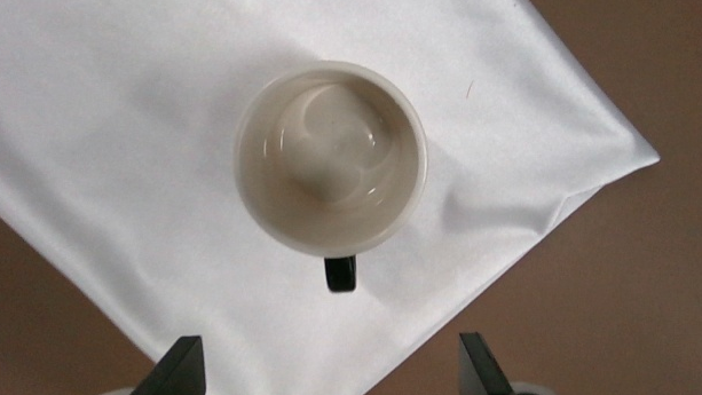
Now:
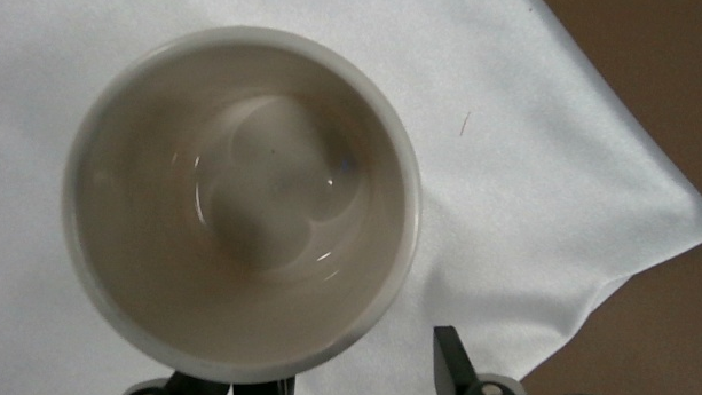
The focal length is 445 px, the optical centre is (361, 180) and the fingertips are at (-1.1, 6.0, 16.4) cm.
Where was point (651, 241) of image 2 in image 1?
[601, 167]
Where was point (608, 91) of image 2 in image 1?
[574, 61]
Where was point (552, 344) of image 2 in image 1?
[531, 240]
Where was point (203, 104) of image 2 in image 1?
[288, 97]
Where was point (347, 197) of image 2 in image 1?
[385, 151]
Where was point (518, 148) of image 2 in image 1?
[508, 105]
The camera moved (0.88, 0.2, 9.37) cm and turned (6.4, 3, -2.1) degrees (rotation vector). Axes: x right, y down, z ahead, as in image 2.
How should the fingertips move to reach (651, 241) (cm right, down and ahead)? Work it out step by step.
Match in image 1: (601, 167)
Lens distortion: small
Corrected for the turn = (601, 167) rotated by (-6.4, -3, 2.1) degrees = (572, 225)
Disparity in x = 572 − 651 = -79 px
Pixels from centre = 572 − 361 = 211 px
Depth = (focal length × move right − pixels from centre × move ahead) / disparity = (445 × 0.88 − 211 × 9.37) / (-79) = (391.6 − 1977.07) / (-79) = -1585.47 / (-79) = 20.1 cm
Right of the camera ≈ 13.3 cm
Down from the camera ≈ 2.8 cm
Offset = (right, down, depth) − fingertips = (13.3, 2.8, 20.1) − (-1.1, 6.0, 16.4) = (14.4, -3.2, 3.7) cm
Is that point where the fingertips would close? no
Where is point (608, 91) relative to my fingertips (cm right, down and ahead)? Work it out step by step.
Match in image 1: (574, 61)
Lens distortion: small
Corrected for the turn = (574, 61) rotated by (-6.4, -3, 2.1) degrees = (545, 122)
Disparity in x = 545 − 608 = -63 px
Pixels from centre = 545 − 361 = 184 px
Depth = (focal length × move right − pixels from centre × move ahead) / disparity = (445 × 0.88 − 184 × 9.37) / (-63) = (391.6 − 1724.08) / (-63) = -1332.48 / (-63) = 21.2 cm
Right of the camera ≈ 12.0 cm
Down from the camera ≈ -4.3 cm
Offset = (right, down, depth) − fingertips = (12.0, -4.3, 21.2) − (-1.1, 6.0, 16.4) = (13.1, -10.3, 4.8) cm
Is that point where the fingertips would close? no
